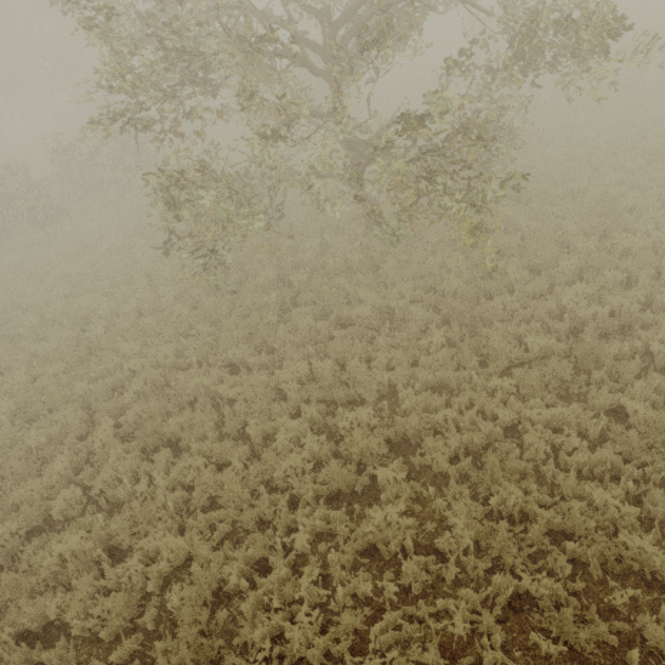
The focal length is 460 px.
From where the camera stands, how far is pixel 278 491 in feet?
25.4

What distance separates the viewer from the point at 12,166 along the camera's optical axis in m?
19.2

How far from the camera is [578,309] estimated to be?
8837 mm

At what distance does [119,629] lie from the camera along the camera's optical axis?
6.61 meters

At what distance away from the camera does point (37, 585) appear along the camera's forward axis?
23.5 ft

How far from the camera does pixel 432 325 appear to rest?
9.70 meters

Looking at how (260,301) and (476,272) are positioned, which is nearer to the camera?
(476,272)

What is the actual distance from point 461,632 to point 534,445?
2.87 m

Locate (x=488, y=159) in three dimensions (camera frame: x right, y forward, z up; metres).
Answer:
(3.84, 10.78, 4.23)

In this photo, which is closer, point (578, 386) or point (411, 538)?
point (411, 538)

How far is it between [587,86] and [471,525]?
21.1 metres

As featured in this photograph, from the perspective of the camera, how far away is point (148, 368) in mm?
9968

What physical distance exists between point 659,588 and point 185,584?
5.98 m

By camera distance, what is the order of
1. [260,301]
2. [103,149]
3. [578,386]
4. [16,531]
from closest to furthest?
[578,386] < [16,531] < [260,301] < [103,149]

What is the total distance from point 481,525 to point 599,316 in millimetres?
4906

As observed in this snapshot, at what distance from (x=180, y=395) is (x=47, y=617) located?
169 inches

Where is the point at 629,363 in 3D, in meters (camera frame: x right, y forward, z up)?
(5.23, 7.64, -0.55)

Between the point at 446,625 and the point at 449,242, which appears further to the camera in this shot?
the point at 449,242

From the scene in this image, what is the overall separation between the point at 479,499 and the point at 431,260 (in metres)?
6.83

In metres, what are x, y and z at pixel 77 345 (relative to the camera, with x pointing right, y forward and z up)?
(-6.64, 12.66, -0.32)

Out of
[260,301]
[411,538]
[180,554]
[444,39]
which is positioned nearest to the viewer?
[411,538]

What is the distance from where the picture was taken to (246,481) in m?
7.64

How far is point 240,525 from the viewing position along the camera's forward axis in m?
7.16
